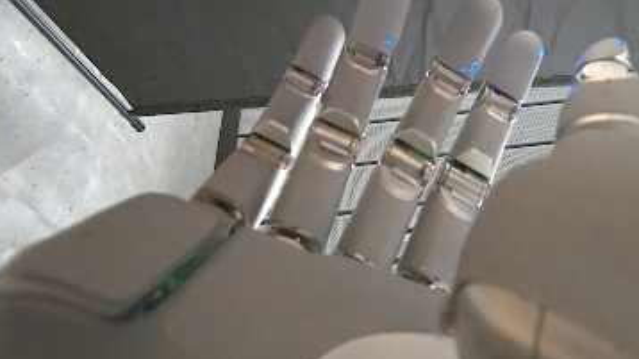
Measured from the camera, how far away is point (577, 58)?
743mm

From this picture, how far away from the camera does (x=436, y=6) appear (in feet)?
2.23

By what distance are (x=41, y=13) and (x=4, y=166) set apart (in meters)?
0.27

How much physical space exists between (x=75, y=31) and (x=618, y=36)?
1040mm

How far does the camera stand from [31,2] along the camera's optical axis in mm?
768

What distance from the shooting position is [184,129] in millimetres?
1495

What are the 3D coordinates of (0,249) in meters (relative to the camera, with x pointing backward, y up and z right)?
(-0.818, -0.110, -0.542)

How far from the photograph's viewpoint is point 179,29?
0.78m

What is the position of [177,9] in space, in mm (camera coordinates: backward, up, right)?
(-746, 277, -240)

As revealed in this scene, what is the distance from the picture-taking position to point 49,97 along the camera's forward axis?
942mm

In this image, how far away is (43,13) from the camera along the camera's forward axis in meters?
0.79

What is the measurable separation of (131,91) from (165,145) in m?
0.45

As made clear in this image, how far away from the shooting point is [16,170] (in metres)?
0.86

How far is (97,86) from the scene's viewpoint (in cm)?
93.0

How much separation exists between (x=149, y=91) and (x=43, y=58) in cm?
21.1

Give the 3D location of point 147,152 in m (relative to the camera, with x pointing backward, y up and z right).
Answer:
(-1.269, 0.076, -0.484)
